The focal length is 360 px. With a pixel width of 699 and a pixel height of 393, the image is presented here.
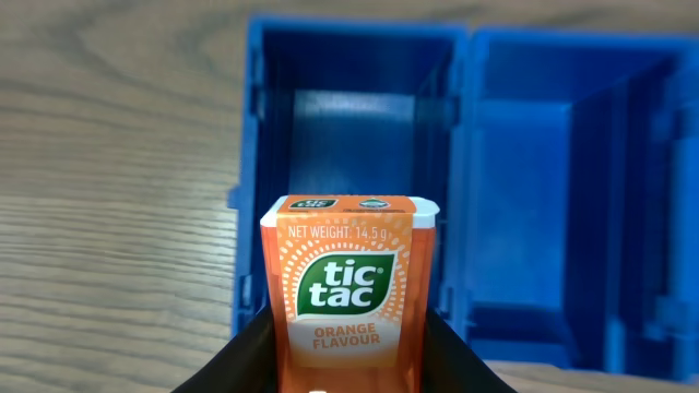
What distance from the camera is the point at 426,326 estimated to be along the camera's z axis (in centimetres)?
8.0

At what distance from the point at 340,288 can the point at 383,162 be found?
165 millimetres

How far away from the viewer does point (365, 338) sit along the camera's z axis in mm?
79

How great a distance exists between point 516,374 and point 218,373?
0.231 m

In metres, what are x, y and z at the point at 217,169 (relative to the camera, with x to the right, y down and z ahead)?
(-0.084, -0.019, 0.239)

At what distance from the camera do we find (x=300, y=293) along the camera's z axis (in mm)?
77

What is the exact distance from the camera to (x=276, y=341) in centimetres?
8.1

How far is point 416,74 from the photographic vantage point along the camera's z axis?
197 mm

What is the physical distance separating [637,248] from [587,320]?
0.179 feet

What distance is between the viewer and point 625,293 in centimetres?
17.6

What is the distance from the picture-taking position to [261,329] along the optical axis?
81 millimetres

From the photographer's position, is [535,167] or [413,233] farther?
[535,167]

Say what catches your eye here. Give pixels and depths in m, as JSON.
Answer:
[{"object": "orange mint box", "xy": [352, 289], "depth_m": 0.076}]

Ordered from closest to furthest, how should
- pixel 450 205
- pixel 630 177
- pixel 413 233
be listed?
pixel 413 233 → pixel 450 205 → pixel 630 177

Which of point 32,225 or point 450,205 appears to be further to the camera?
point 32,225

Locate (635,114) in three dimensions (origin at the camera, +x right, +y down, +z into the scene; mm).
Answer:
(145, -41, 174)

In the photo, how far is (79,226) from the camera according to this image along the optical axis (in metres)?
0.239

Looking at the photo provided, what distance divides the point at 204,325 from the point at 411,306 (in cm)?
20.0
